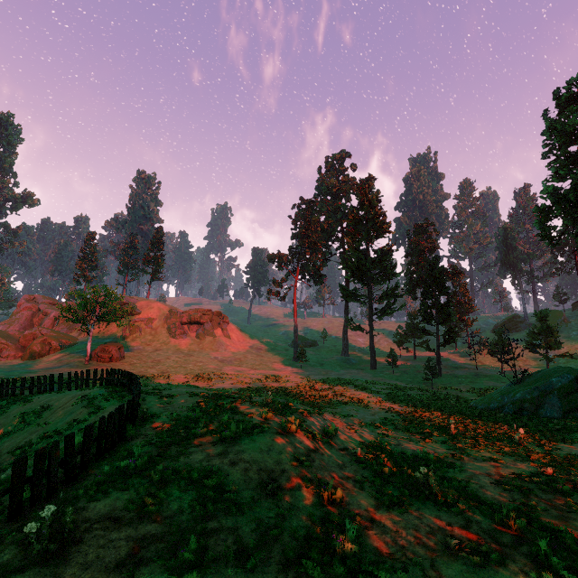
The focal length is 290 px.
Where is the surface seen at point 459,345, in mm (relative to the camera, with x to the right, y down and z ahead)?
(38510, 12769, 65375)

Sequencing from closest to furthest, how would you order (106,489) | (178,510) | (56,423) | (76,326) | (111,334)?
(178,510) → (106,489) → (56,423) → (111,334) → (76,326)

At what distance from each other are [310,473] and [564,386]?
20.3m

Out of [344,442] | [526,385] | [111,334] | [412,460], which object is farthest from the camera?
[111,334]

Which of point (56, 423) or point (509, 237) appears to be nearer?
point (56, 423)

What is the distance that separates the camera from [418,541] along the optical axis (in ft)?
20.9

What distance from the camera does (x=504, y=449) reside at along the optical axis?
41.4 ft

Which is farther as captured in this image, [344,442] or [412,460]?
[344,442]

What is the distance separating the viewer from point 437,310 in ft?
126

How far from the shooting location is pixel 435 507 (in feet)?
25.7

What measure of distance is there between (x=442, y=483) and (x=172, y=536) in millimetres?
8220

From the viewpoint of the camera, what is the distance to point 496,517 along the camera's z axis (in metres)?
7.09

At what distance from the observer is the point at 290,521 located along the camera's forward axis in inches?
259

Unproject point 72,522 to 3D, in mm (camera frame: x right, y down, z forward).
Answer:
(-4292, 4632, 5734)

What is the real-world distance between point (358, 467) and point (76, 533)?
823 centimetres

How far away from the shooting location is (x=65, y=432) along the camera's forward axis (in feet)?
44.3

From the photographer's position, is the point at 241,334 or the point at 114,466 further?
the point at 241,334

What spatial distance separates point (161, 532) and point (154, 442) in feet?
15.1

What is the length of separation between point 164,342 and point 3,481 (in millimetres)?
43388

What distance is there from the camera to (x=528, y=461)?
1113 cm

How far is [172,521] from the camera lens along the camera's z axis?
5922 millimetres

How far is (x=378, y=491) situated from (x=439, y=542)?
2153 mm

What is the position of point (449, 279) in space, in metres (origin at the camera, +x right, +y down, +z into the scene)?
(25.32, -1.50, 45.66)
